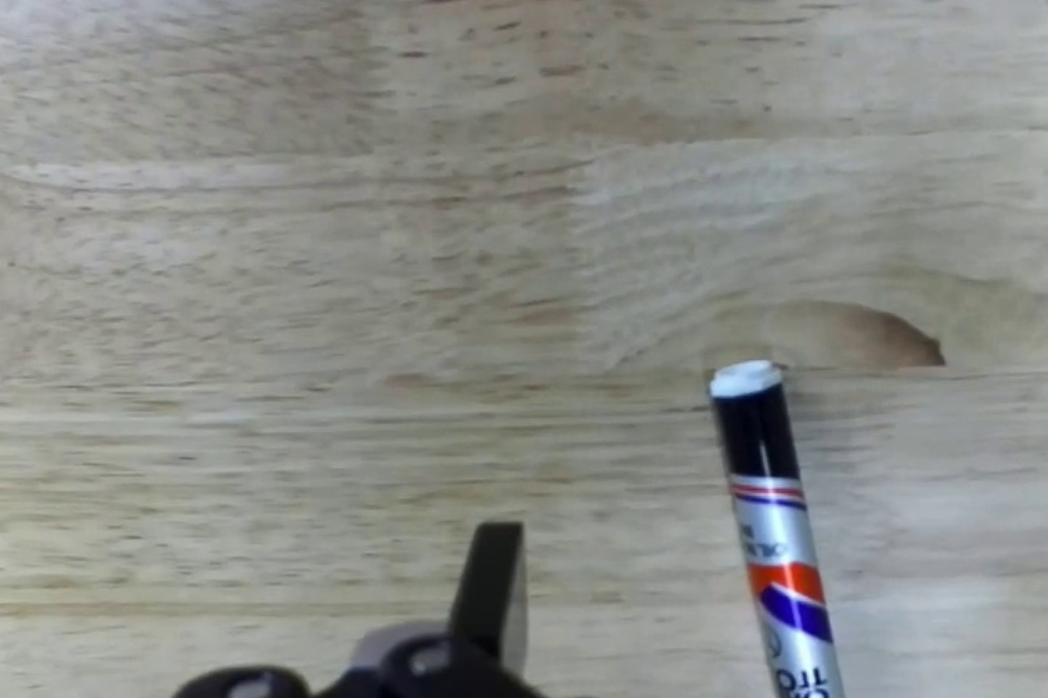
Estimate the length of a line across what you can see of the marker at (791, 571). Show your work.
True size ~ 1.6 cm
Edges: (748, 580), (818, 566)
Size in the image = sqrt((818 - 748)**2 + (580 - 566)**2) = 71 px
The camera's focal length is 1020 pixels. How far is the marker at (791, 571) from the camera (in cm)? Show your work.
Depth = focal length * true size / size in the image = 1020 * 1.6 / 71 = 23.0 cm
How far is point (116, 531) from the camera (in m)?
0.25
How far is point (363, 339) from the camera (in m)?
0.23
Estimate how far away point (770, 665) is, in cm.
23.9
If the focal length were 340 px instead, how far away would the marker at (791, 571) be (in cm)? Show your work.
Depth = focal length * true size / size in the image = 340 * 1.6 / 71 = 7.7 cm
